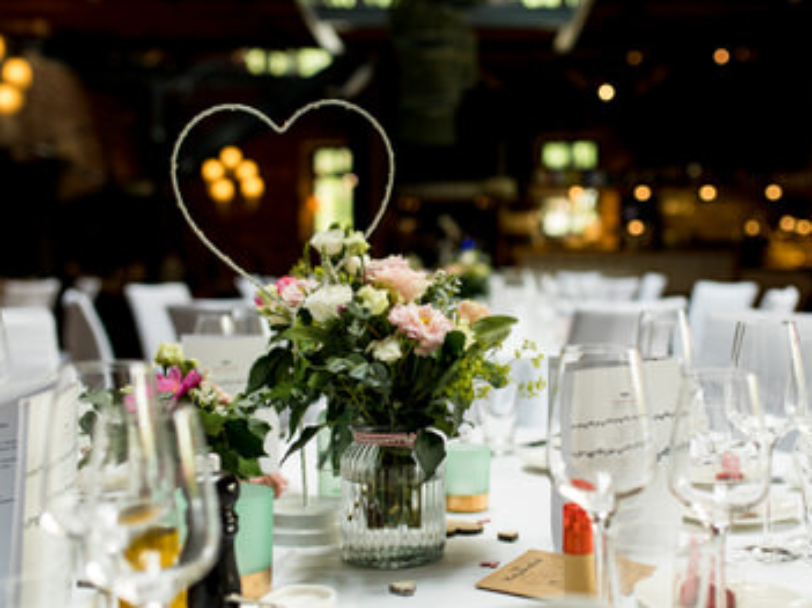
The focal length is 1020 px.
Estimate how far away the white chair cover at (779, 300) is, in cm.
461.3
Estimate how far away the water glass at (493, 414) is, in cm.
175.0
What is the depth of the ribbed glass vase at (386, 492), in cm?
120.2
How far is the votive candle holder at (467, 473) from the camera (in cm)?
147.0
